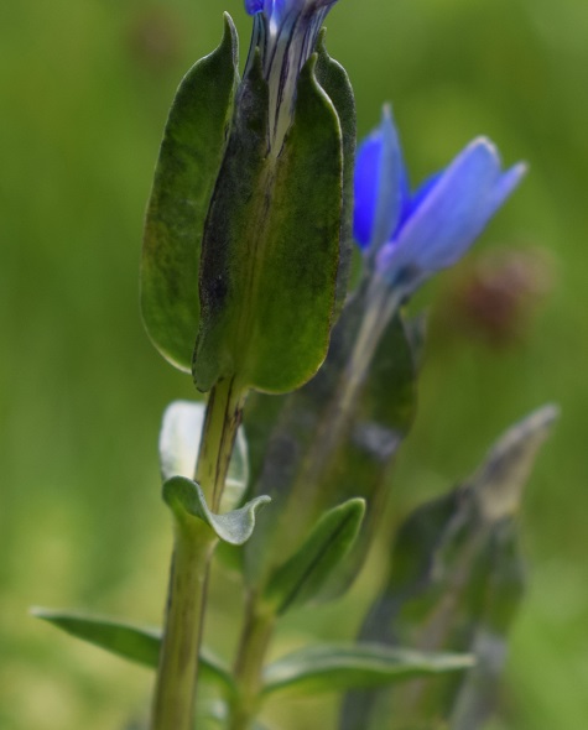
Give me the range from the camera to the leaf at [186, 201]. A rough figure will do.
9 centimeters
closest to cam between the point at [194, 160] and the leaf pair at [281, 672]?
The point at [194, 160]
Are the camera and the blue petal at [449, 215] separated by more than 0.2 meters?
Nope
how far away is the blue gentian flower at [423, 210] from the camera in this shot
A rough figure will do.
11 centimeters
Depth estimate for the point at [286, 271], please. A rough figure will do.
9 centimeters
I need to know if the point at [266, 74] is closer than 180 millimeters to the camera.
Yep
